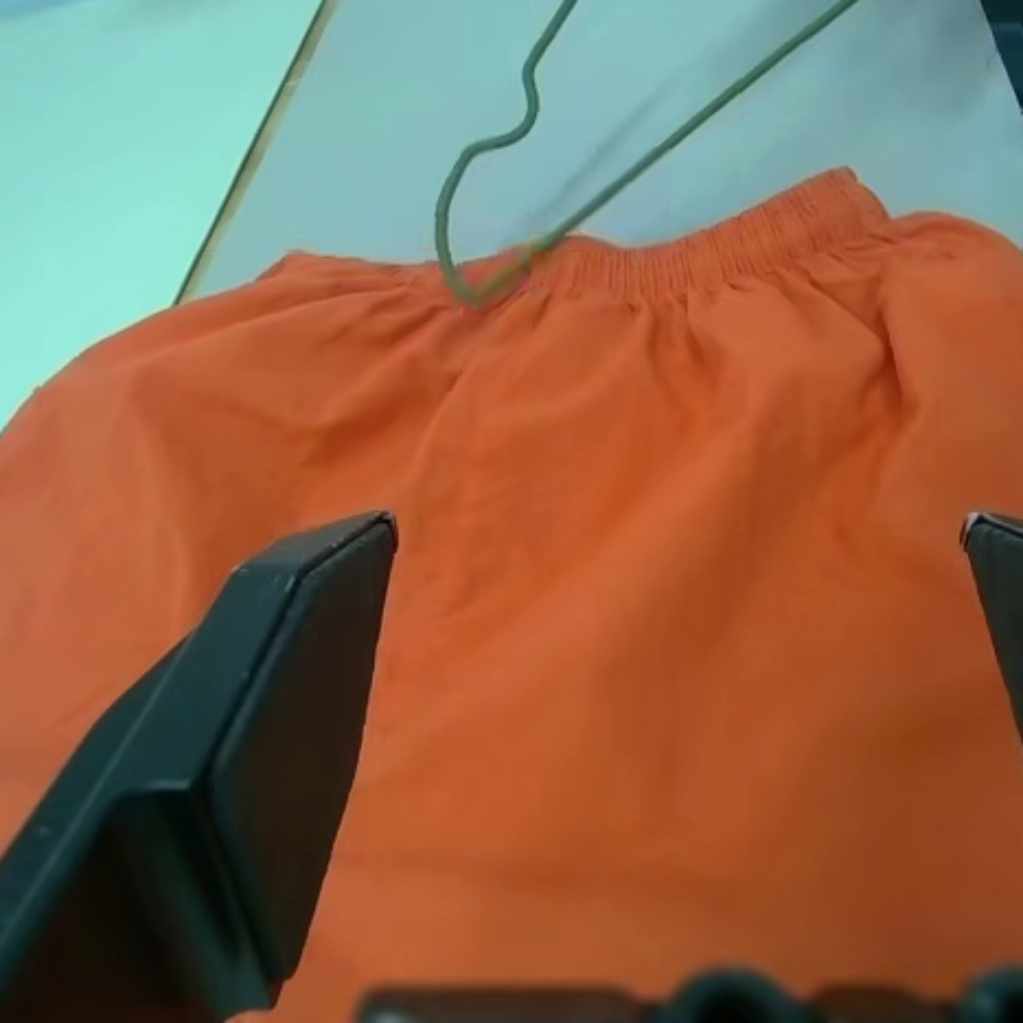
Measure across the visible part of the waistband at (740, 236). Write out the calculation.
Actual size ~ 12.7 cm
Opposite edges: (545, 286), (878, 201)
Apparent size = sqrt((878 - 545)**2 + (286 - 201)**2) = 344 px
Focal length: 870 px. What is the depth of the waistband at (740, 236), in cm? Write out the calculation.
Distance from the camera = focal length * actual size / apparent size = 870 * 12.7 / 344 = 32.1 cm
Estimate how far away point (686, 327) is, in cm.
30.8
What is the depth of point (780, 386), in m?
0.28
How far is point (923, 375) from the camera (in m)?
0.26
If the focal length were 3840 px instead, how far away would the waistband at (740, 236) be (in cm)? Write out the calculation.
Distance from the camera = focal length * actual size / apparent size = 3840 * 12.7 / 344 = 141.8 cm
